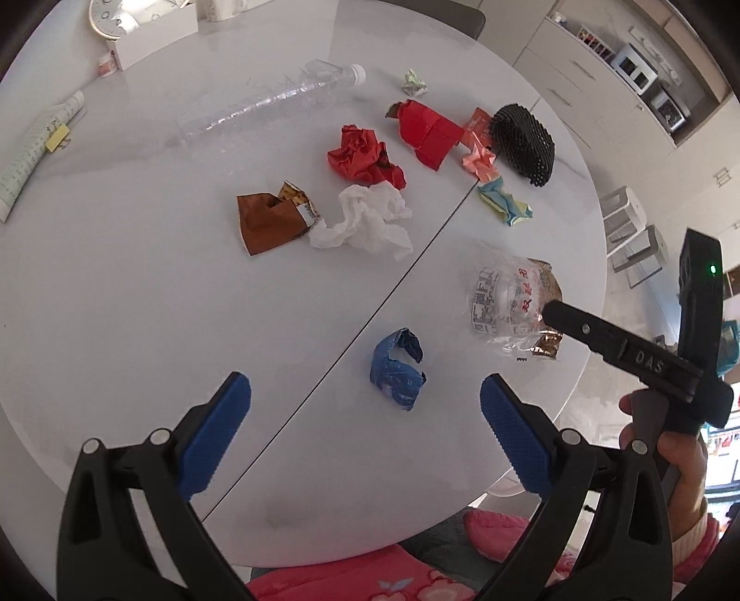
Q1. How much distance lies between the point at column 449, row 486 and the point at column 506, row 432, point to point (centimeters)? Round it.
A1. About 16 cm.

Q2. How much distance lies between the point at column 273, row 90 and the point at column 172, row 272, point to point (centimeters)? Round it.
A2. About 20 cm.

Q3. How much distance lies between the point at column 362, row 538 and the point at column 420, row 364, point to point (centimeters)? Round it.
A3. About 16 cm.

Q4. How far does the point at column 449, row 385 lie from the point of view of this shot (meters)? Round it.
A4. About 0.22 m.

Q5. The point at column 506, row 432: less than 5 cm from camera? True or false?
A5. False.

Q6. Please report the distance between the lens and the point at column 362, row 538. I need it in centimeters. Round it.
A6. About 17 cm.

